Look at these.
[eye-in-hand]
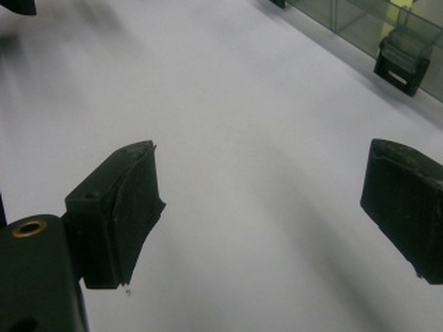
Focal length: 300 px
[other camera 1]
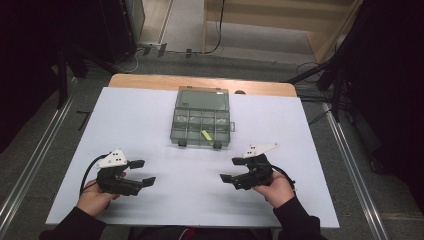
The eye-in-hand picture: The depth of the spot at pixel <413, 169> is 7.5 centimeters.
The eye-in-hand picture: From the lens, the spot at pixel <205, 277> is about 15.1 centimeters away.
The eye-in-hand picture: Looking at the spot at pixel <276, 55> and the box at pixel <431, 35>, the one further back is the spot at pixel <276, 55>.
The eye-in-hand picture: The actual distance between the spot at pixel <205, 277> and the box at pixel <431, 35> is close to 15.8 centimeters.
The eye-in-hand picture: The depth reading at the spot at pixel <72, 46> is 28.3 centimeters.
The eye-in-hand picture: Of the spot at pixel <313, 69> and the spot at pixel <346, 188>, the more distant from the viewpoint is the spot at pixel <313, 69>.
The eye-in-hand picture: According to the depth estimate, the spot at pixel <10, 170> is 23.0 centimeters from the camera.
